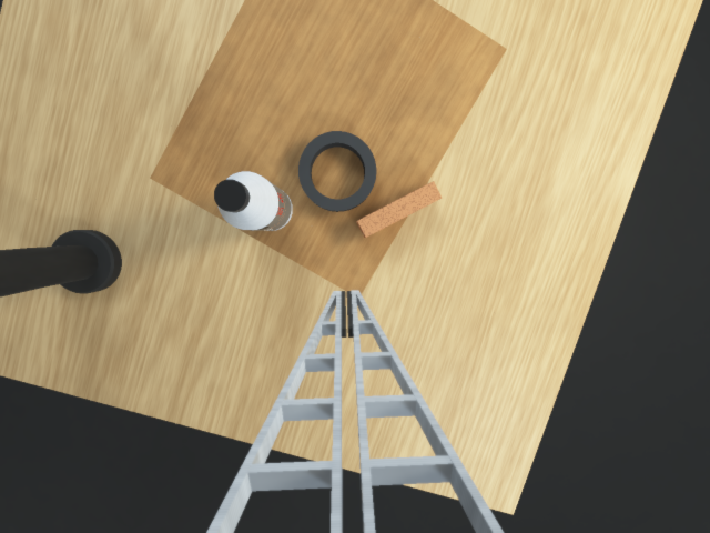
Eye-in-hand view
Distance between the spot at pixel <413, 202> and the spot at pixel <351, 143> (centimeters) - 11.7 cm
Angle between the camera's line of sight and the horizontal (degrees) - 84 deg
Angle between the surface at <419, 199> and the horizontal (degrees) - 0 deg
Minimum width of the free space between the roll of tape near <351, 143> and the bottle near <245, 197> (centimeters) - 2.4 cm
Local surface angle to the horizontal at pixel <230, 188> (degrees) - 0 deg
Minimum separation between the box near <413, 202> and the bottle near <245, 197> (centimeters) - 9.3 cm
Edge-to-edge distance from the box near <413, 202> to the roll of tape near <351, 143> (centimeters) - 1.9 cm
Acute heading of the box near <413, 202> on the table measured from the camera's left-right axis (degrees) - 27 deg
